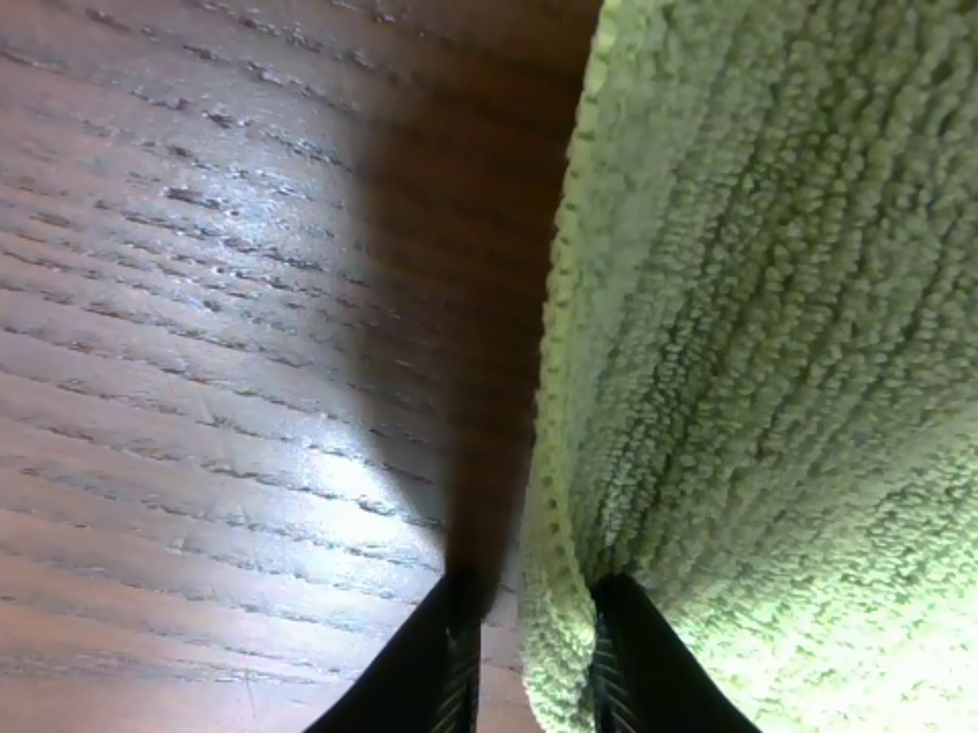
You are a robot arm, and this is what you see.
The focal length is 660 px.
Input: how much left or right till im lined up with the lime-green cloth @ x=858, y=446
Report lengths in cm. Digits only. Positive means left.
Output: -4.2
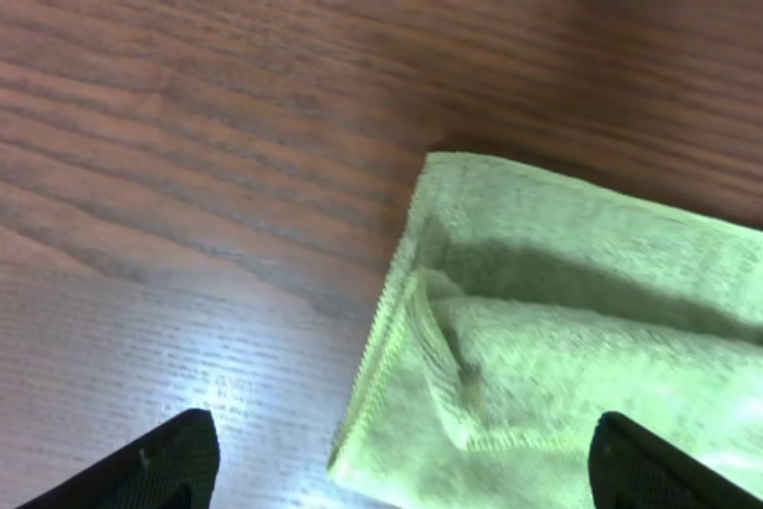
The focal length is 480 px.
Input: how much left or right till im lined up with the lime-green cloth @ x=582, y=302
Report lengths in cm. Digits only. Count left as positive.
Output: -7.3
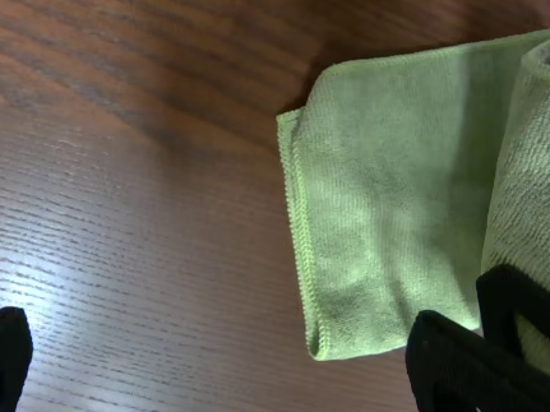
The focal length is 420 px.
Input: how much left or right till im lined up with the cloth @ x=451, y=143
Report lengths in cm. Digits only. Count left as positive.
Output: -12.5
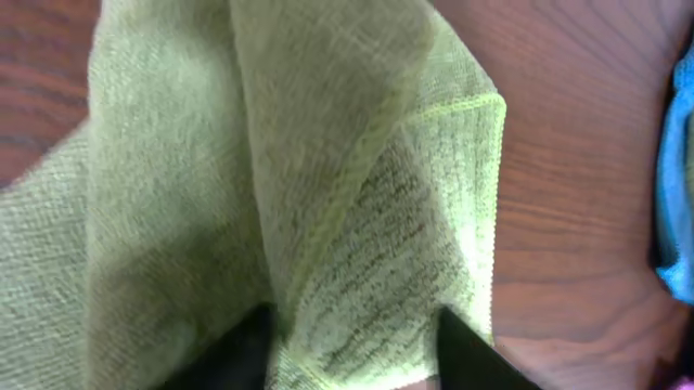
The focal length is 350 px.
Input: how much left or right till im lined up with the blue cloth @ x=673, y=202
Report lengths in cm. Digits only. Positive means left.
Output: -24.2
